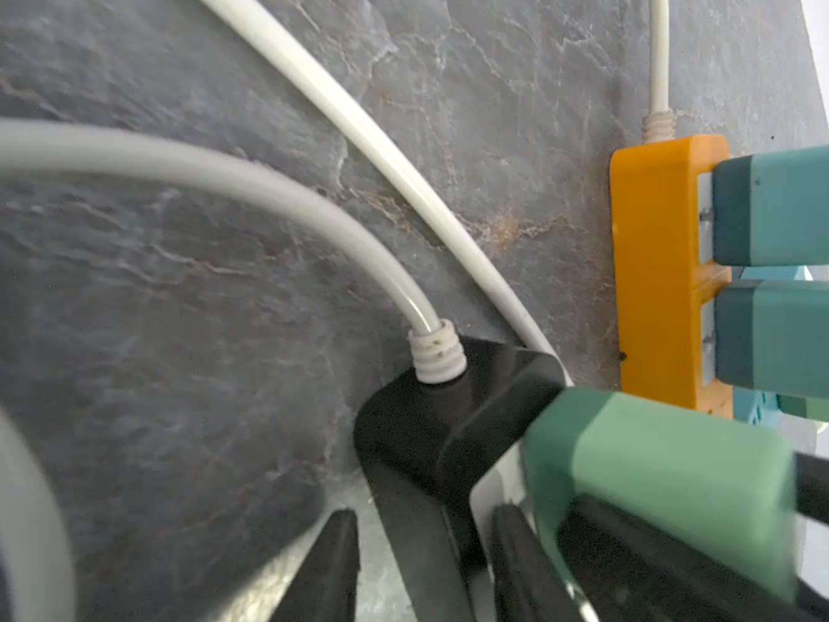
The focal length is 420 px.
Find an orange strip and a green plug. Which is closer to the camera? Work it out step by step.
Orange strip: pixel (652, 264), depth ≈ 17.6 cm
Green plug: pixel (665, 483), depth ≈ 7.6 cm
Depths: 7.6 < 17.6
Answer: green plug
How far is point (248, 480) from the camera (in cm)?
9.2
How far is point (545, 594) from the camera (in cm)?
6.8
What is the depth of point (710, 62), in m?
0.255
